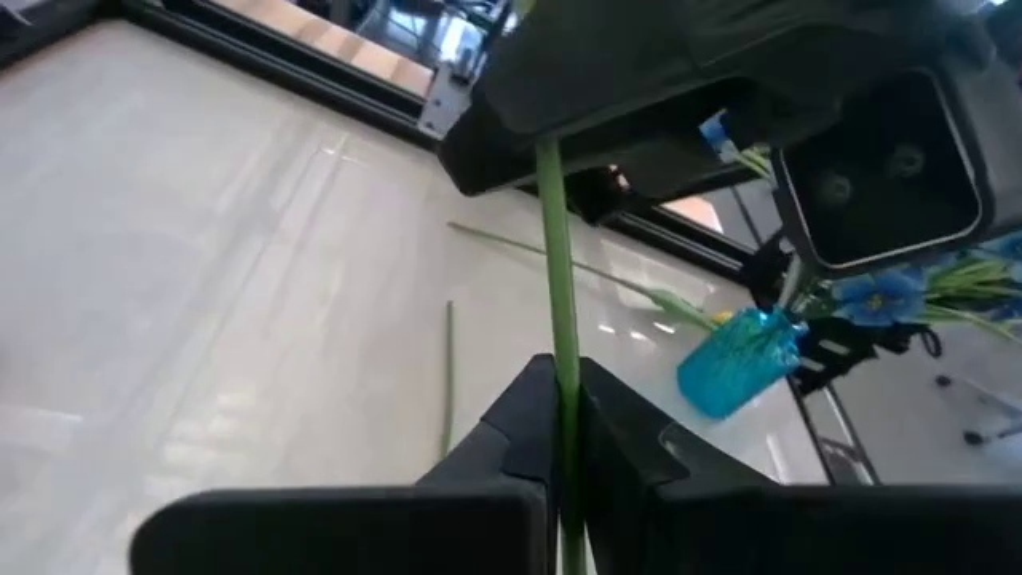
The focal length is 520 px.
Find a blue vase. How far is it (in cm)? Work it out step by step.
Position in the image: (746, 356)
Edges: (687, 397), (791, 323)
Size in pixels = sqrt((791 - 687)^2 + (397 - 323)^2) = 128 px
Real size: about 10.7 cm
Distance = focal length * real size / size in pixels = 520 * 10.7 / 128 = 43.5 cm
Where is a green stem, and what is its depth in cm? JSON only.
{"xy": [548, 154], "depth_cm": 9.8}
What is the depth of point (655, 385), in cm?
44.8
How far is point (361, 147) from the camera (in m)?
0.48
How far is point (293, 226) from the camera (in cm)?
38.4
